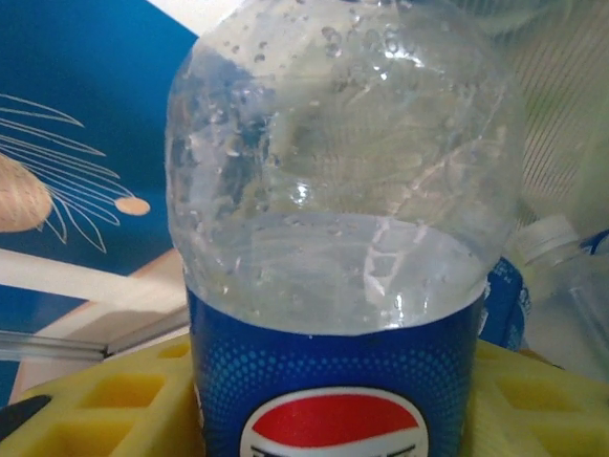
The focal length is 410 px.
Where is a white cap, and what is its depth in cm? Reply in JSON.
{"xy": [552, 232], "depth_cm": 21.8}
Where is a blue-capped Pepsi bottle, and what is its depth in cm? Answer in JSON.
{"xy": [329, 351], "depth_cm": 5.4}
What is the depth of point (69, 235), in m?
0.477
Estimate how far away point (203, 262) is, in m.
0.064
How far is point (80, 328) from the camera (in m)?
0.789
